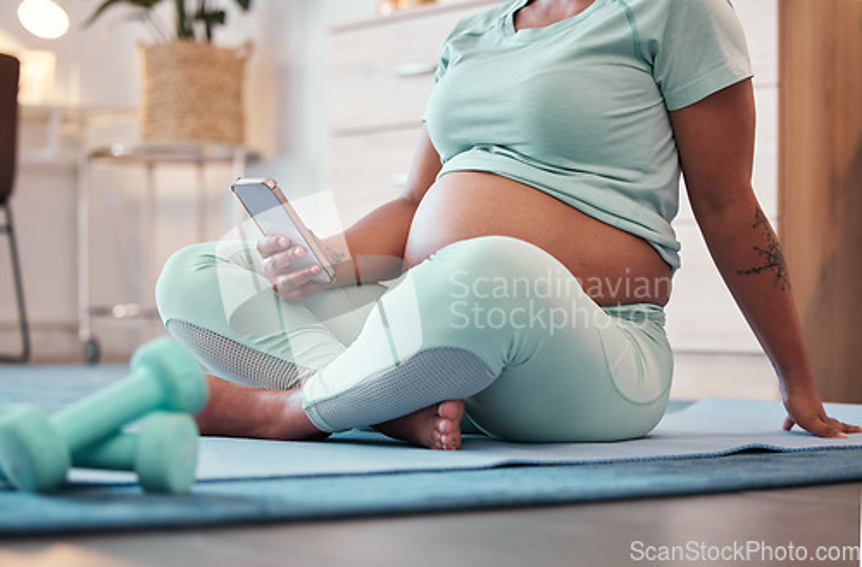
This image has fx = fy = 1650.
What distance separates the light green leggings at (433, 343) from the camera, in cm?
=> I'd say 177.1 cm.
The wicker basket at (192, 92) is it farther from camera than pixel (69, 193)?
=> no
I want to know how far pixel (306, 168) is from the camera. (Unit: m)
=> The depth is 4.645 m.
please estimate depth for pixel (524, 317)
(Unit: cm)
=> Maybe 179.1 cm.
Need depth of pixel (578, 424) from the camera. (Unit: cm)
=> Looks like 196.5 cm.
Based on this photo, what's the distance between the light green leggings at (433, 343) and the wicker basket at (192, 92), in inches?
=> Looks like 111.1 in.
